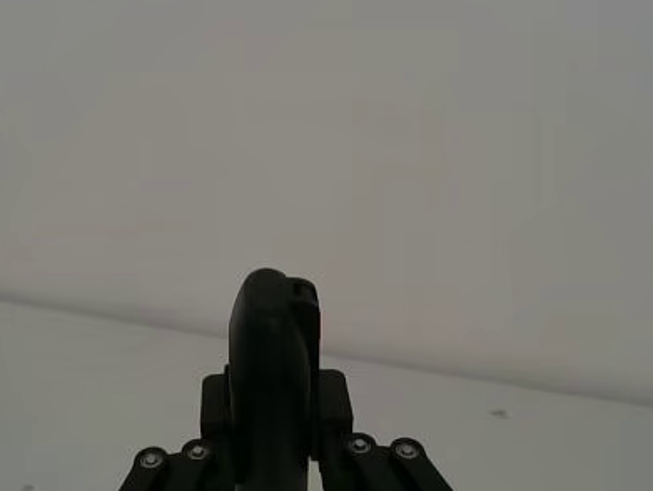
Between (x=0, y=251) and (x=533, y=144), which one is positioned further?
(x=0, y=251)

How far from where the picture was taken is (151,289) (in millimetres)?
500

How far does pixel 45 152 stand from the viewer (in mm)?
461

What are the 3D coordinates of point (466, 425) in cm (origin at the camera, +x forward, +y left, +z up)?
(42.2, -8.7, -11.3)

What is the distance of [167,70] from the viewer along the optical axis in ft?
1.403

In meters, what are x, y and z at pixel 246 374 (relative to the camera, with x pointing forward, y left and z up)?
(0.149, 0.019, -0.030)

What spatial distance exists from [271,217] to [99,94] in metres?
0.147

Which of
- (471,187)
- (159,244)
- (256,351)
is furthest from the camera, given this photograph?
(159,244)

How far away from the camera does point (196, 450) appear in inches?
5.74

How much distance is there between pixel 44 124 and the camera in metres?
0.452

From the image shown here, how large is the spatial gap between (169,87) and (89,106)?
0.061 meters

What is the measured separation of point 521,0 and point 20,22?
317 mm

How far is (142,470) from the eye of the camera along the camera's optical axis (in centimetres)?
13.6

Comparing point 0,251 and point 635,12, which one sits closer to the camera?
point 635,12

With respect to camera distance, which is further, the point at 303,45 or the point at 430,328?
the point at 430,328

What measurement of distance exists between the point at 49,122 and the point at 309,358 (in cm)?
37.2

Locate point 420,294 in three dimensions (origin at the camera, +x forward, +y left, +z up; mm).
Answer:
(477, -65, -35)

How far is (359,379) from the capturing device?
45.3 centimetres

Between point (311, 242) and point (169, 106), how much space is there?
13.6 centimetres

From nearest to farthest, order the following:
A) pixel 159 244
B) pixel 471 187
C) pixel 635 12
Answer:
pixel 635 12 < pixel 471 187 < pixel 159 244

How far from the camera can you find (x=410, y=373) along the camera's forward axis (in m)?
0.469

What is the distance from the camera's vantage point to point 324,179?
449 mm

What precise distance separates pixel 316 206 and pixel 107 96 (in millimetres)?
162
